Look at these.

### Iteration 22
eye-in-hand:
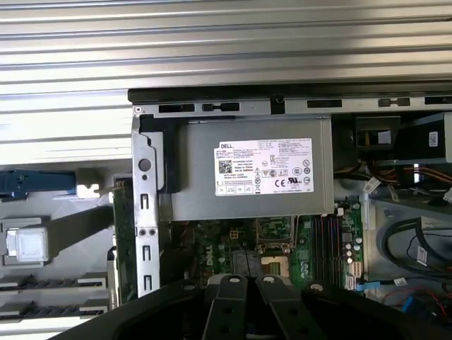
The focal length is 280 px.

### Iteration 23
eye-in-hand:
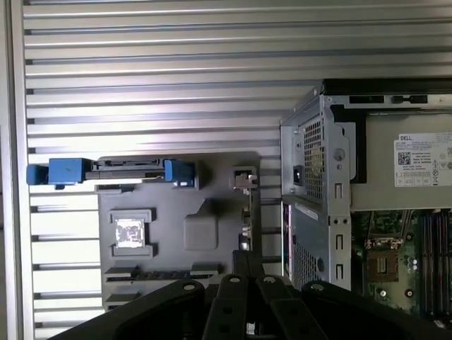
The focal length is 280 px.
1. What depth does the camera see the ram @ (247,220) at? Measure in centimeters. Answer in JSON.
{"answer_cm": 30.1}
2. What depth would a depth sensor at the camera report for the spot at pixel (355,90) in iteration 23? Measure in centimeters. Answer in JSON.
{"answer_cm": 20.9}
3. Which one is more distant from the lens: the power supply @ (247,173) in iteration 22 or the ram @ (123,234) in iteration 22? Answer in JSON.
{"answer": "ram"}
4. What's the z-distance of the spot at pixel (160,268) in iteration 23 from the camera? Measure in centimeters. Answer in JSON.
{"answer_cm": 37.0}
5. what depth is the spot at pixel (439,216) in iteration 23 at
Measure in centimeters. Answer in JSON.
{"answer_cm": 36.0}
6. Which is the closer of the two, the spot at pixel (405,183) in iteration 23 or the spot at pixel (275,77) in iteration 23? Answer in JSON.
{"answer": "spot at pixel (405,183) in iteration 23"}
